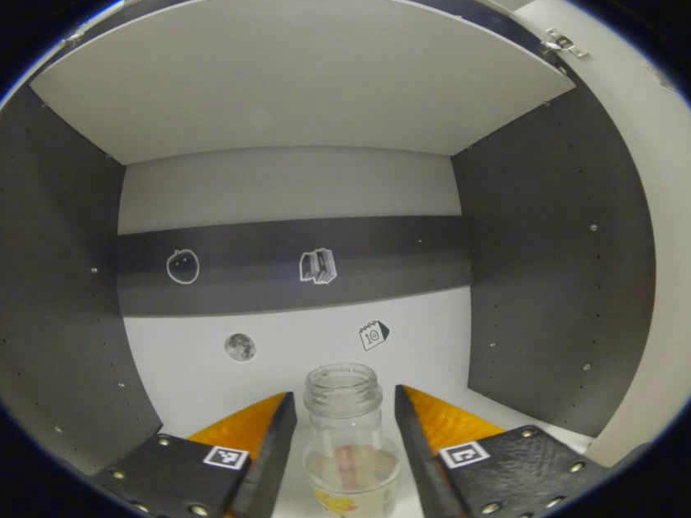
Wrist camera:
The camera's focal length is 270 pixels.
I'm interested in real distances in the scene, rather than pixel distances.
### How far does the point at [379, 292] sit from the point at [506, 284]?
My estimate is 17.0 centimetres.

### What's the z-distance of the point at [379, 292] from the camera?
Estimated at 33.6 centimetres.

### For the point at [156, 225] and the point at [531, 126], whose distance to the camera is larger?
That's the point at [156, 225].

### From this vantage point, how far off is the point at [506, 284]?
It's about 29.7 centimetres away.

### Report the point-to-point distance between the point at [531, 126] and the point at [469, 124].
roughly 8.1 centimetres

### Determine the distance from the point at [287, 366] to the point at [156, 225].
That's roughly 25.9 centimetres.

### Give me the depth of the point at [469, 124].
It's roughly 26.2 centimetres from the lens.

